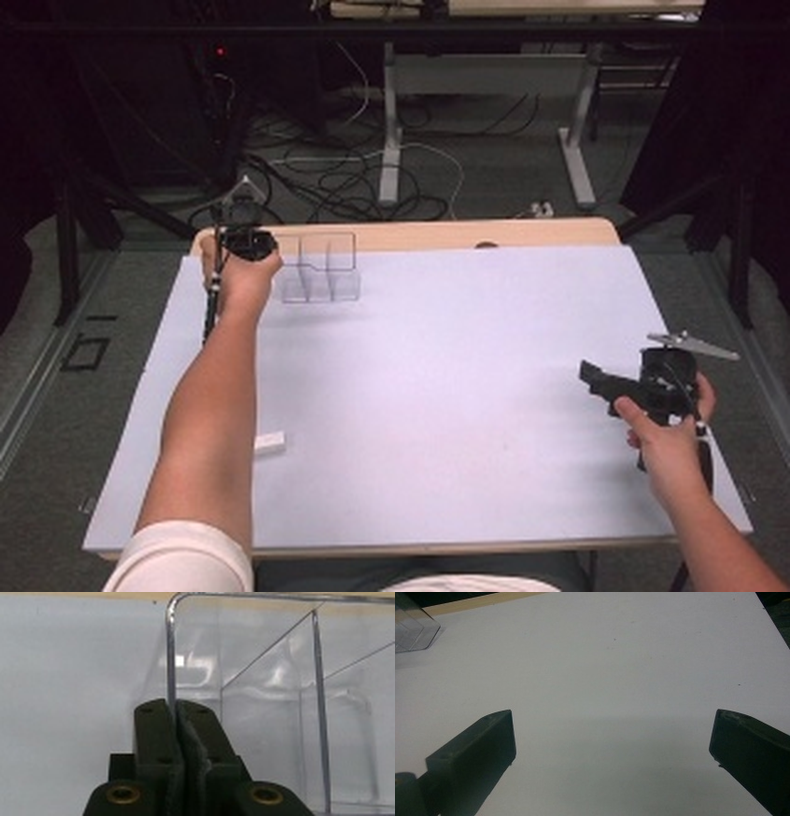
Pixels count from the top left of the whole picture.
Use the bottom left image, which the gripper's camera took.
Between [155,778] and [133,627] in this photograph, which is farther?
[133,627]

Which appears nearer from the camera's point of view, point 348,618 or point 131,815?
point 131,815

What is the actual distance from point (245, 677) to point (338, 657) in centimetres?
5.7

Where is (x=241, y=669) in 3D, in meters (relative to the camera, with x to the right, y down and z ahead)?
(0.023, -0.018, 0.229)

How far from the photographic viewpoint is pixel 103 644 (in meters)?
0.218

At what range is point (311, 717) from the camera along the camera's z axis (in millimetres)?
228

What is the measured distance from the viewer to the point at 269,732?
220 millimetres

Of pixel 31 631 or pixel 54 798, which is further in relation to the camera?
pixel 31 631

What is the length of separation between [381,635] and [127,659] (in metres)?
0.150

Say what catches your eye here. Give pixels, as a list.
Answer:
- clear bin (313, 706)

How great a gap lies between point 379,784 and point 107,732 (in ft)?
0.479

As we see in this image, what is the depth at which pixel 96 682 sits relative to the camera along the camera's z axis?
21.0 cm

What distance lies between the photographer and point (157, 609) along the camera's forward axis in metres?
0.231

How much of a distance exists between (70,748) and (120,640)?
0.218 feet

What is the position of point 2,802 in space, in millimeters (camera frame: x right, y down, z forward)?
(-94, 48, 180)

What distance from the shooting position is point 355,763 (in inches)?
8.81

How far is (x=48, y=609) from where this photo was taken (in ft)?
0.714

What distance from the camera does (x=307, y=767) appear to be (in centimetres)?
21.8
